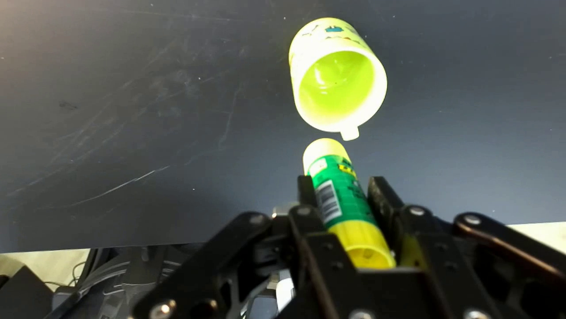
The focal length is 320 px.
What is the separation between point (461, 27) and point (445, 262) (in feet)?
1.20

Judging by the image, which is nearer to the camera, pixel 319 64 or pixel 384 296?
pixel 384 296

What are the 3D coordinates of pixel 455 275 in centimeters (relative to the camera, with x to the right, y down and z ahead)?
(4.5, 3.0, 8.5)

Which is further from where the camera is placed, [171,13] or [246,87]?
[246,87]

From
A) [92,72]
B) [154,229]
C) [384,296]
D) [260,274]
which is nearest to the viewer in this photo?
[384,296]

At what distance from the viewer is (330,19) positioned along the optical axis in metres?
0.35

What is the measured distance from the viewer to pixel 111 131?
0.42 m

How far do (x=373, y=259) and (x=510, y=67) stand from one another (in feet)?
1.31

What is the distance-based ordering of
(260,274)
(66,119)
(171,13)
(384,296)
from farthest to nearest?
(66,119) > (171,13) > (260,274) > (384,296)

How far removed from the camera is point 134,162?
0.46 meters

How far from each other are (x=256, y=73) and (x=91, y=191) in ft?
1.03

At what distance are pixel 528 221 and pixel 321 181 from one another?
1.999 ft

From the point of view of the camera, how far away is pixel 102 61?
0.37m

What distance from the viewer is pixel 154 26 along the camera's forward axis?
0.35 metres

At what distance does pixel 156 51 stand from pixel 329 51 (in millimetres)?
203

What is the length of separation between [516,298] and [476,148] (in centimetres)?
43.2

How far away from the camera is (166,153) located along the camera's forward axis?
45.1cm

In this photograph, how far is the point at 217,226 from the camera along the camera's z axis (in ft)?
1.81

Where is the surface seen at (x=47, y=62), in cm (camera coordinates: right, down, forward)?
(-26.6, -11.1, 36.4)

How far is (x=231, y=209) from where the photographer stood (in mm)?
528

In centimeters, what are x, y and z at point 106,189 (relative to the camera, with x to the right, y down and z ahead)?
(-26.7, 4.3, 48.7)

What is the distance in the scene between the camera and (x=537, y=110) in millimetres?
444

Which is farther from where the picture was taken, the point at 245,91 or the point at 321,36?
the point at 245,91
